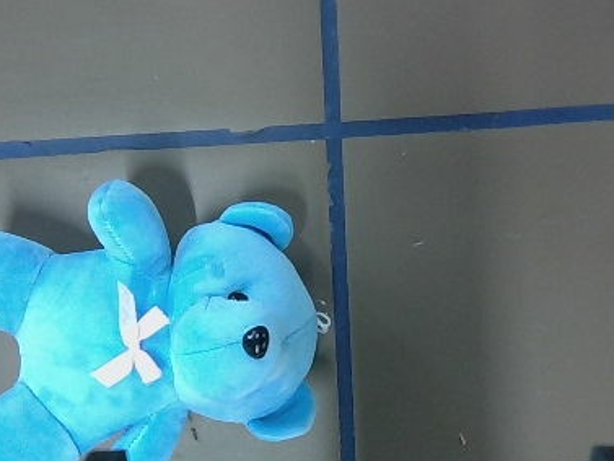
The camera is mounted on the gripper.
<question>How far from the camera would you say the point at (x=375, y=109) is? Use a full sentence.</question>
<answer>Along the camera's viewing axis, the point at (x=375, y=109) is 471mm out.</answer>
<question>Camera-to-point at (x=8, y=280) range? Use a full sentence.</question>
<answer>In this image, the depth of the point at (x=8, y=280) is roughly 423mm.</answer>
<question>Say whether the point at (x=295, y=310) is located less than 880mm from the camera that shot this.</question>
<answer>Yes</answer>
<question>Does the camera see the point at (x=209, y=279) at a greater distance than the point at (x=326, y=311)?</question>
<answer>No</answer>
